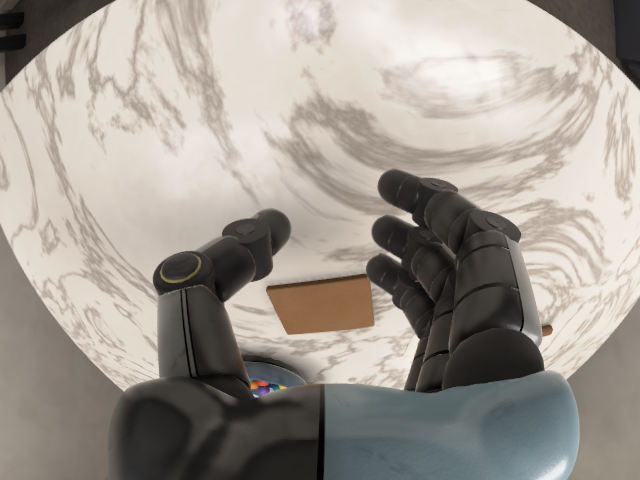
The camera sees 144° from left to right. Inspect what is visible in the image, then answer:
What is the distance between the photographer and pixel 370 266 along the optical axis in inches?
6.58

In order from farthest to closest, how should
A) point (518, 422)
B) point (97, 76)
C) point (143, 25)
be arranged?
point (97, 76), point (143, 25), point (518, 422)

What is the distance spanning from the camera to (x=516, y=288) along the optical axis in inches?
2.04

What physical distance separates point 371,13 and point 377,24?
11mm

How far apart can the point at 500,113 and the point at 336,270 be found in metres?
0.23

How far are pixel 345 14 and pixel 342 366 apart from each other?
46.5 cm

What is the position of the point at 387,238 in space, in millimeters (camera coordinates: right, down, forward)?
(39, -1, 145)

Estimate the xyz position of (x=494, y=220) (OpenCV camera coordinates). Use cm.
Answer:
(6.9, -0.8, 8.4)

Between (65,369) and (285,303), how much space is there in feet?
9.66

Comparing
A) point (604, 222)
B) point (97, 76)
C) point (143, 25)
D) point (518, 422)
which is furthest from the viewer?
point (604, 222)

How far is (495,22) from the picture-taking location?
0.12 m

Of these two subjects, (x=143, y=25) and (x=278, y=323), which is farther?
(x=278, y=323)

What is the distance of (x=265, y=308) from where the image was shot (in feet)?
1.05

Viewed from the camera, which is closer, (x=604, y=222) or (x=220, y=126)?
(x=220, y=126)

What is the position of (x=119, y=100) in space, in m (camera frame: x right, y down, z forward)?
(-0.202, -0.141, 0.174)

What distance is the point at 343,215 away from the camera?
24.0 cm

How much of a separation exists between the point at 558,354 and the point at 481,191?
65.7 cm

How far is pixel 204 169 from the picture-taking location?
218 mm

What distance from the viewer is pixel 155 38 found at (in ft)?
0.47

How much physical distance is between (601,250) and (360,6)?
50.8 centimetres

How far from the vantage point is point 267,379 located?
334mm

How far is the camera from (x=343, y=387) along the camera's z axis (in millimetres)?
38

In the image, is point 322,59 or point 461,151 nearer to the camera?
point 322,59
